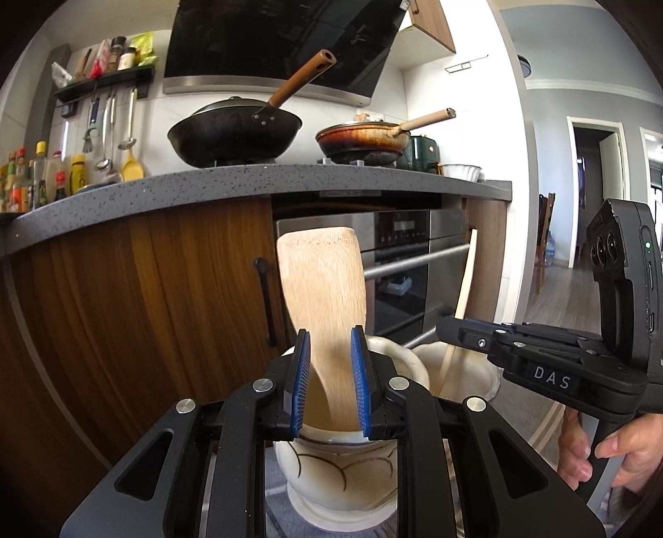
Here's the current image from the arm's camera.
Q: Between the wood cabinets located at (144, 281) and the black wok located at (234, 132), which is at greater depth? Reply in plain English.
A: The black wok is the farther one.
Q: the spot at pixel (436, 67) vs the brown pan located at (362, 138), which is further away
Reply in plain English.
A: The spot at pixel (436, 67) is more distant.
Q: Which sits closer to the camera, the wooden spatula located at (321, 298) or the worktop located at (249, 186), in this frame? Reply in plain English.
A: I'd say the wooden spatula.
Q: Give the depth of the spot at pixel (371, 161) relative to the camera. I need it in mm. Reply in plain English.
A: Looks like 744 millimetres.
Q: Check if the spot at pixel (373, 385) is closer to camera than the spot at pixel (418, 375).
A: yes
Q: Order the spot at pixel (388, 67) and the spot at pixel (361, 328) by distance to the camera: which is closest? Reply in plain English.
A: That would be the spot at pixel (361, 328).
